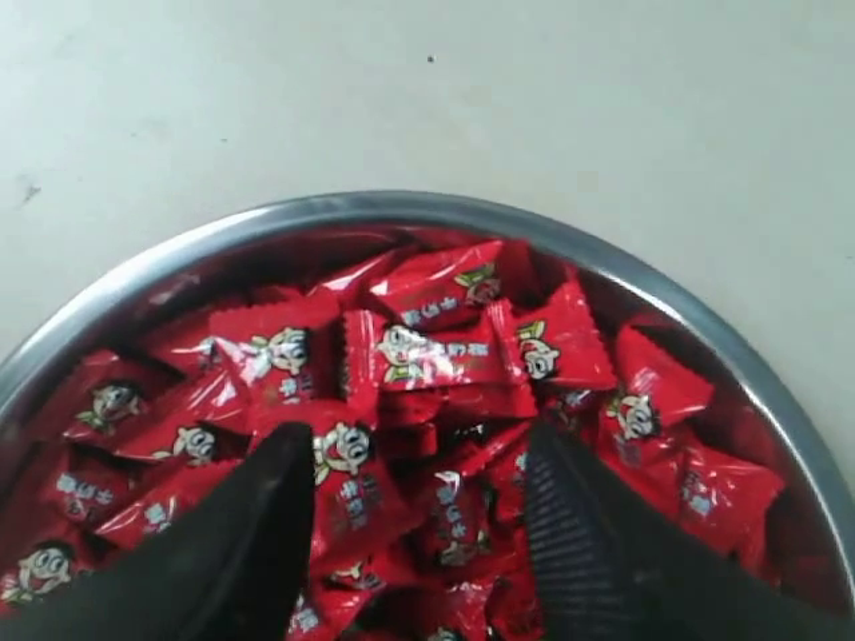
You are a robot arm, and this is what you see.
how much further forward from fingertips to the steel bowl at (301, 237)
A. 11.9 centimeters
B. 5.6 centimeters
B. 5.6 centimeters
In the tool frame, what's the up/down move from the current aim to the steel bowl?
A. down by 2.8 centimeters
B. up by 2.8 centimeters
B. up by 2.8 centimeters
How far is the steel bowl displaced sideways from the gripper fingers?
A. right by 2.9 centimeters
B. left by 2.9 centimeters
B. left by 2.9 centimeters
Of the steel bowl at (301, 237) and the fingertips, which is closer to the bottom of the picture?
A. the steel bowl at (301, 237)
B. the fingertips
B. the fingertips
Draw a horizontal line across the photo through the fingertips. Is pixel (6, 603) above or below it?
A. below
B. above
A. below
